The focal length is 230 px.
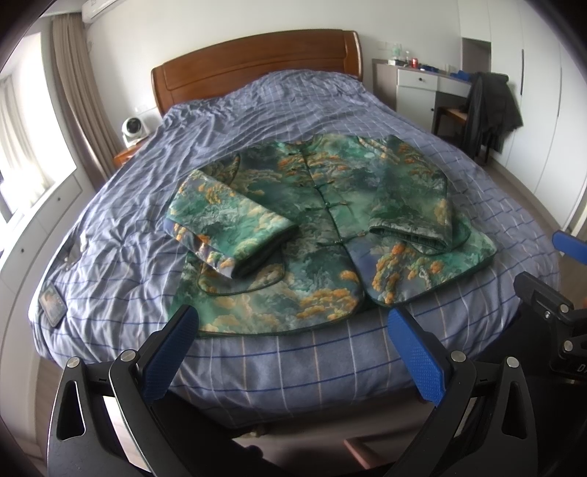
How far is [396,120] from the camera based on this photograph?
2.826 feet

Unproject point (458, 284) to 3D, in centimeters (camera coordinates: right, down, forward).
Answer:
(27.2, 6.2, 29.9)

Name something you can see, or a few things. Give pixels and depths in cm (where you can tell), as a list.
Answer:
- wooden headboard [257, 62]: 142.7 cm
- phone [53, 303]
- bed [257, 110]: 123.1 cm
- green padded jacket [323, 224]: 40.1 cm

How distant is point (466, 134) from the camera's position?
4.641 ft

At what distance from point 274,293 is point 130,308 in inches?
12.06

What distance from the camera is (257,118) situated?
1084mm

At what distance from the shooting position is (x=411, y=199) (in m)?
0.380

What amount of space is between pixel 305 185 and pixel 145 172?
0.734 metres

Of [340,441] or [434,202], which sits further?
[340,441]

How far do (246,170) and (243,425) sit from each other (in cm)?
58.6

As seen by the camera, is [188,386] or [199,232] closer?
[188,386]

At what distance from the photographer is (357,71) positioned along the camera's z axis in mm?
1519

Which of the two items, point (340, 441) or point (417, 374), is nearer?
point (417, 374)

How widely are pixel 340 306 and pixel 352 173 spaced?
35.1cm

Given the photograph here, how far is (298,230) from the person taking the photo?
395 millimetres

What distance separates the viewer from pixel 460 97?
1456 millimetres

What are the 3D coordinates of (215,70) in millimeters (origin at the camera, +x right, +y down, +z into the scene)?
(-631, -1460, 1426)

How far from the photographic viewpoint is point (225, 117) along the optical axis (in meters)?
1.229
